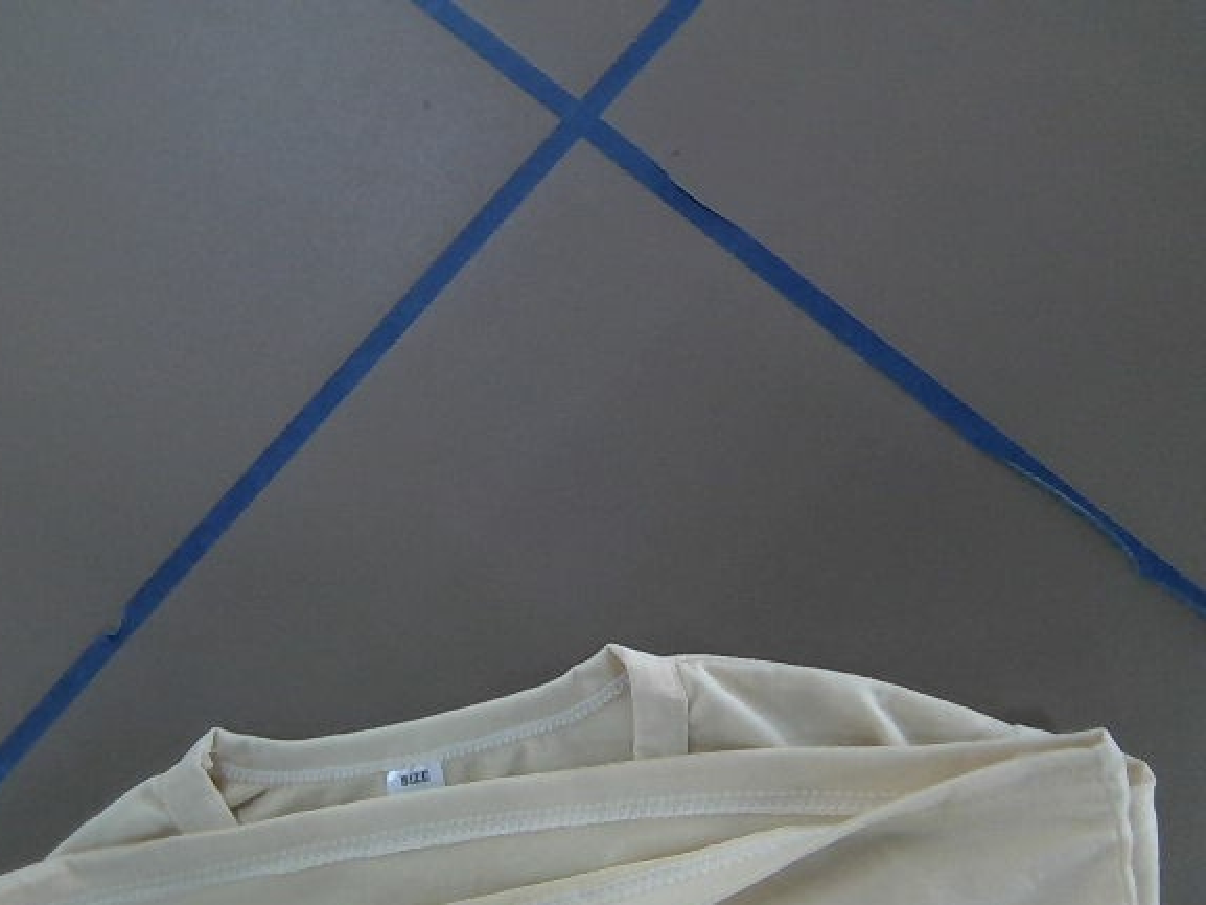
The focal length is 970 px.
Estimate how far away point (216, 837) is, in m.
0.346
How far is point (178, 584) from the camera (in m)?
0.365
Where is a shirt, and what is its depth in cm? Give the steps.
Position in the image: (642, 826)
Edges: (84, 823), (1154, 823)
Apparent span = 1154 − 84 = 1070 px
Actual span ≈ 36.2 cm
Distance from the camera = focal length × actual span / apparent span = 970 × 36.2 / 1070 = 32.8 cm
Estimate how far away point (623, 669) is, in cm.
33.8
